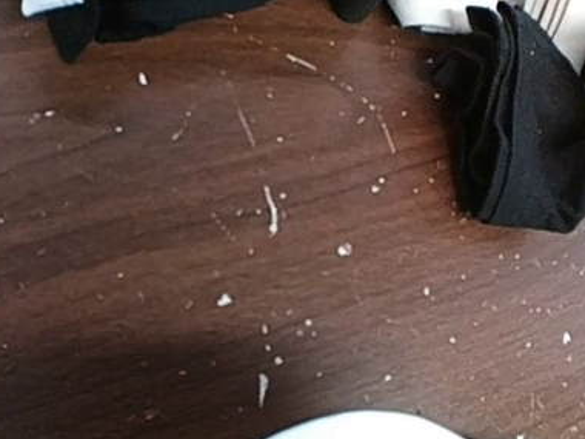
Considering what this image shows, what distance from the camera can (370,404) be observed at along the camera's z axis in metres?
0.160

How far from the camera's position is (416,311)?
17.6 centimetres

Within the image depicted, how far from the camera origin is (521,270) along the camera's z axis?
0.650 feet

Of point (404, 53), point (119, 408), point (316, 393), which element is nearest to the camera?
point (119, 408)

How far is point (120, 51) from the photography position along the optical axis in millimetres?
171

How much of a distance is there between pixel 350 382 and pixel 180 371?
0.179 ft

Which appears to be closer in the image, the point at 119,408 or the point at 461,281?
the point at 119,408

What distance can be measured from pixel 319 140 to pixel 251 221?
0.041 meters

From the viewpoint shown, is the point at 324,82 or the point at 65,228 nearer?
the point at 65,228

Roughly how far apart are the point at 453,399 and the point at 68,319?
131mm

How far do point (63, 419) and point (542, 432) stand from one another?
0.176 metres

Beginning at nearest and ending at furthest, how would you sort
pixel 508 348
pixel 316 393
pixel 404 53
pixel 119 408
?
1. pixel 119 408
2. pixel 316 393
3. pixel 508 348
4. pixel 404 53

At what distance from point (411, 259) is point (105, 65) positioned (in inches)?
5.01

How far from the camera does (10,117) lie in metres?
0.151

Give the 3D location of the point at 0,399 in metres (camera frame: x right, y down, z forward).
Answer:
(-0.083, 0.050, 0.124)

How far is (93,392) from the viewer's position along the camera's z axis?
0.134m

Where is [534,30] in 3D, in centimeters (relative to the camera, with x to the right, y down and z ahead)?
(10.4, -8.3, 19.8)

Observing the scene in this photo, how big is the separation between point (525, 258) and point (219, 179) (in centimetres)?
12.8

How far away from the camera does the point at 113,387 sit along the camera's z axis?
0.446 feet

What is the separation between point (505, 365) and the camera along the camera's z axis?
18.2 centimetres

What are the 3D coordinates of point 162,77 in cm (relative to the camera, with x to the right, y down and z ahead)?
(-4.4, -5.0, 17.2)

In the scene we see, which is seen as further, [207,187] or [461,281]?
[461,281]

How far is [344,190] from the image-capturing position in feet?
0.593
